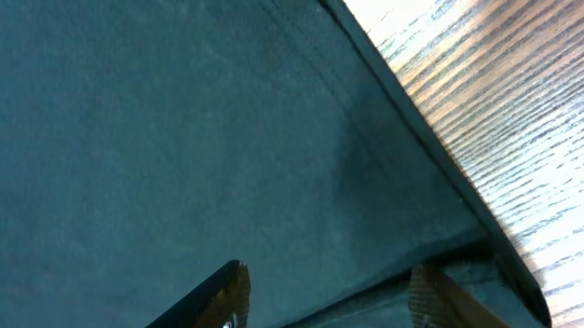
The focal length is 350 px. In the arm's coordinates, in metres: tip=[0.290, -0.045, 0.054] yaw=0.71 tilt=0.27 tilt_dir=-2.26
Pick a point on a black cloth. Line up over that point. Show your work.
Black cloth: at (209, 137)
Spot straight below the gripper: (368, 168)
Gap right in the image ≈ -0.077 m
Gap up in the image ≈ 0.004 m
Image right, in the arm's axes = (cos(yaw), sin(yaw)) = (cos(0.71), sin(0.71)) = (0.758, 0.652)
Image up, in the arm's axes = (-sin(yaw), cos(yaw)) = (-0.652, 0.758)
Move = gap right × image right + gap up × image up = -0.077 × (0.758, 0.652) + 0.004 × (-0.652, 0.758) = (-0.061, -0.047) m
Target = tip + move = (0.290, -0.045) + (-0.061, -0.047) = (0.229, -0.092) m
Length of the move = √((-0.061)² + (-0.047)²) = 0.077 m
Lined up before the move (within 0.02 m)? 0.077 ≥ 0.02, so no
